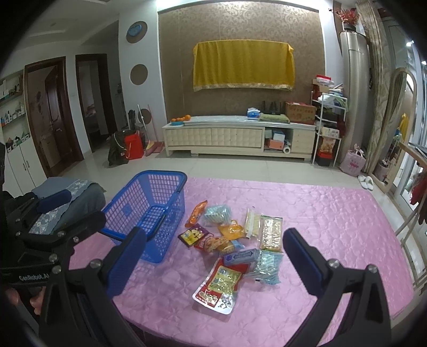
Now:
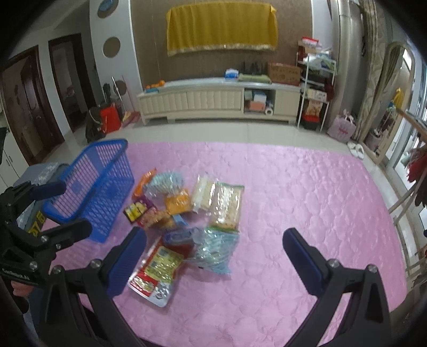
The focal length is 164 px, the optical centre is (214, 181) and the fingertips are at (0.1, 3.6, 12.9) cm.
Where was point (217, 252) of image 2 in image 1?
[272, 267]
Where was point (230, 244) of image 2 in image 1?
[279, 261]
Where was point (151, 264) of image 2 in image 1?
[214, 281]
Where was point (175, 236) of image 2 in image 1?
[236, 256]
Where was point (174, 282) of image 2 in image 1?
[235, 293]
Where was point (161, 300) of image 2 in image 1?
[225, 309]
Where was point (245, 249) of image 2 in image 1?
[288, 265]
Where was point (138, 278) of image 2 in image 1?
[202, 292]
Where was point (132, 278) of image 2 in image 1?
[197, 292]
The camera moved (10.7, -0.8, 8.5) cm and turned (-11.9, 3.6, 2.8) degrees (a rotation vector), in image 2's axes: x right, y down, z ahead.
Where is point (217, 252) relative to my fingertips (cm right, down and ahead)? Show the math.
In image 1: (272, 267)
Lens distortion: too large to triangulate
Depth: about 26.0 cm
Right of the camera: about 0.5 cm
Down from the camera: about 12.1 cm
From the fingertips = (right, down, depth) - fingertips = (0.5, 12.1, 26.0) - (0.1, 3.6, 12.9) = (0.4, 8.5, 13.1) cm
Would closing now pinch that exact spot? no
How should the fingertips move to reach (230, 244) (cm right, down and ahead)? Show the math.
In image 1: (279, 261)
Lens distortion: too large to triangulate
Depth: about 28.4 cm
Right of the camera: about 2.9 cm
Down from the camera: about 11.5 cm
From the fingertips = (right, down, depth) - fingertips = (2.9, 11.5, 28.4) - (0.1, 3.6, 12.9) = (2.8, 7.9, 15.5) cm
Would closing now pinch that exact spot? no
